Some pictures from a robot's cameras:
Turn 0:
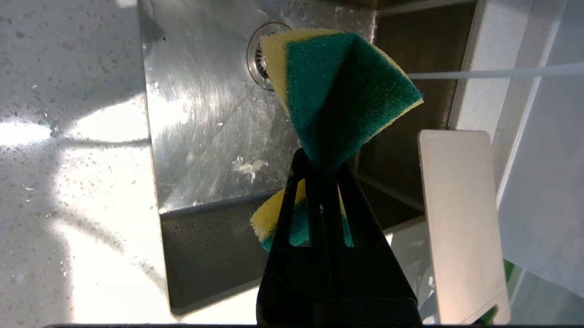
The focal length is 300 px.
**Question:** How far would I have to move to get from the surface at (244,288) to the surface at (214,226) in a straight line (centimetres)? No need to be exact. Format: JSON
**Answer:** {"value_cm": 15}

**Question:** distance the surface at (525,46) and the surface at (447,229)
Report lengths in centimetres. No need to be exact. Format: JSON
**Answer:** {"value_cm": 39}

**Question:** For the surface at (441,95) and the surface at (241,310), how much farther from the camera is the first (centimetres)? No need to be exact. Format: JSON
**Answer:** {"value_cm": 16}

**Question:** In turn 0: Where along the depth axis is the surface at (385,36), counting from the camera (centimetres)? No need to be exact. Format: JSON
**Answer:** {"value_cm": 60}

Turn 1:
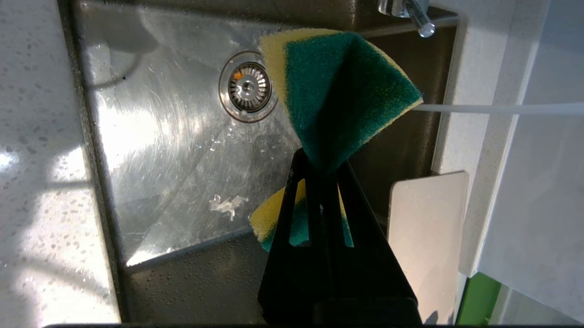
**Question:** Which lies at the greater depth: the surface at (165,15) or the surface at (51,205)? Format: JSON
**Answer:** {"value": "surface at (165,15)"}

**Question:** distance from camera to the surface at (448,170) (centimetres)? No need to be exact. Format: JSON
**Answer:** {"value_cm": 52}

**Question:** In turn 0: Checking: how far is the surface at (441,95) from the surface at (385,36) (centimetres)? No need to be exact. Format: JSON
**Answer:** {"value_cm": 18}

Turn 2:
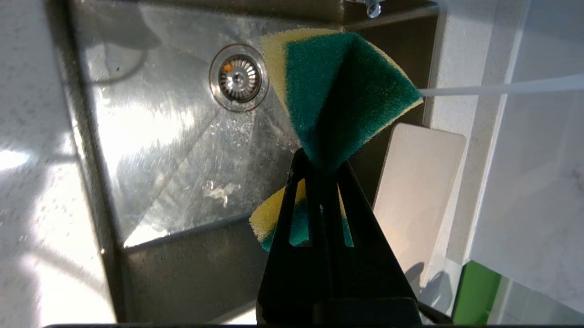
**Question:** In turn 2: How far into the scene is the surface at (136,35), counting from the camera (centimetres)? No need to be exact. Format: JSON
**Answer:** {"value_cm": 41}

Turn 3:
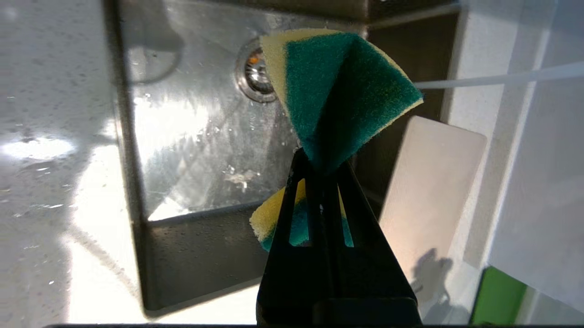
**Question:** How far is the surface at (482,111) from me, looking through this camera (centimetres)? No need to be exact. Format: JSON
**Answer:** {"value_cm": 56}

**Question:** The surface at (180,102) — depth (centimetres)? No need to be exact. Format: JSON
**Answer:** {"value_cm": 49}

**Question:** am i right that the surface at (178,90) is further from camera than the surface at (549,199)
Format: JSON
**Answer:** {"value": false}

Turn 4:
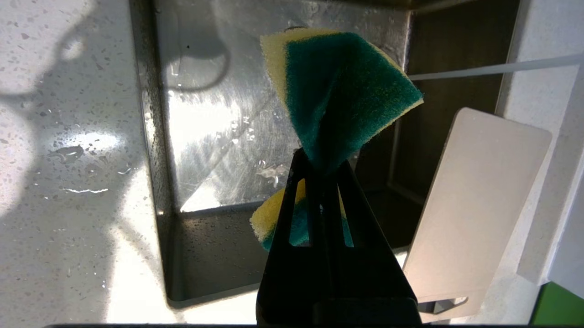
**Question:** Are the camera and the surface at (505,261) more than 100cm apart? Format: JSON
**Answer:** {"value": false}

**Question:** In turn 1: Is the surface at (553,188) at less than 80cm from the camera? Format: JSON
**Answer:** {"value": true}

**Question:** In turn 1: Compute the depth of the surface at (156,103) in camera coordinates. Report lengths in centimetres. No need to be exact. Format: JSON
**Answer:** {"value_cm": 41}

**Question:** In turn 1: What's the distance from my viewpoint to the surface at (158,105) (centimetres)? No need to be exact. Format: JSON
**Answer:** {"value_cm": 41}

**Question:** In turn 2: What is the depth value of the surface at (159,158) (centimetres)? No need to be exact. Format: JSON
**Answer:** {"value_cm": 47}

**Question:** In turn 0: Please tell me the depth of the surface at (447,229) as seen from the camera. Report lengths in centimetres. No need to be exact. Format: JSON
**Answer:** {"value_cm": 46}

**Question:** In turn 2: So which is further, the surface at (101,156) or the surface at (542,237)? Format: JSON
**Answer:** {"value": "surface at (542,237)"}

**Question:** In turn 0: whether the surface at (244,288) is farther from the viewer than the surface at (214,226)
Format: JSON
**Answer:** {"value": false}

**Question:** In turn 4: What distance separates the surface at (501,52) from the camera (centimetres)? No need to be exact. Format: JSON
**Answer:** {"value_cm": 44}

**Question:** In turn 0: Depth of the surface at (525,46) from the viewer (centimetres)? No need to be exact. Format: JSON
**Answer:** {"value_cm": 56}

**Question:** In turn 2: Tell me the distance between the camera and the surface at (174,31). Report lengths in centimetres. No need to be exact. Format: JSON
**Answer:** {"value_cm": 44}

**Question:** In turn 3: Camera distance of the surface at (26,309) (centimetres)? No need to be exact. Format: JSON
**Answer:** {"value_cm": 24}

